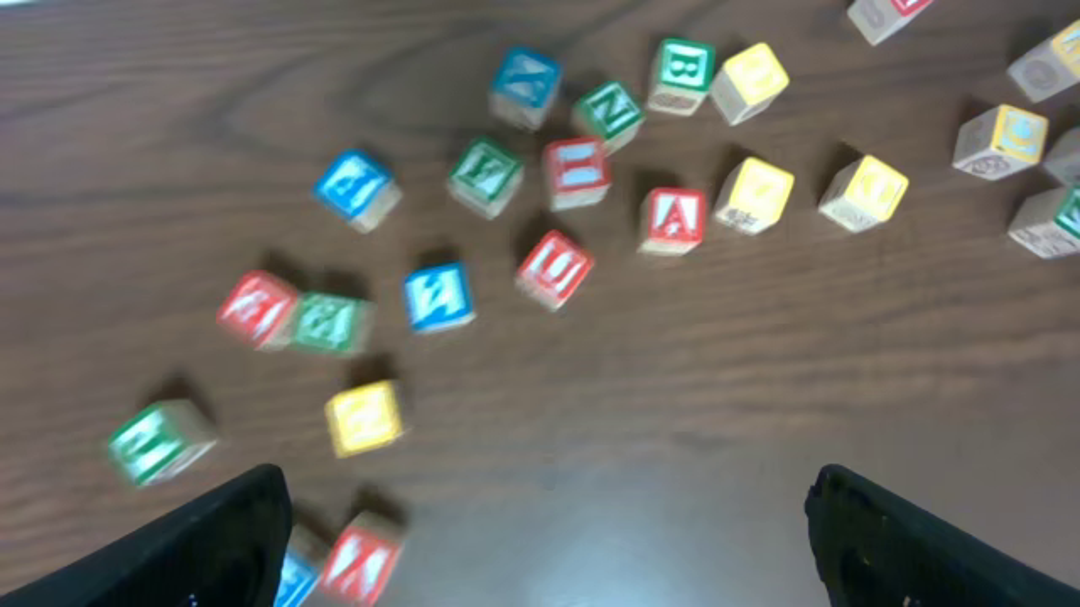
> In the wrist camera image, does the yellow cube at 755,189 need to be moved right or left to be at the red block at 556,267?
left
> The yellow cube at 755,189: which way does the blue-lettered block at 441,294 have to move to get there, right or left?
right
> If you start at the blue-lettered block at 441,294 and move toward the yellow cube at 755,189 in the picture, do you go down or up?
up
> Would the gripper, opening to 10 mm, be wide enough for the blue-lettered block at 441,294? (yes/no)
No.
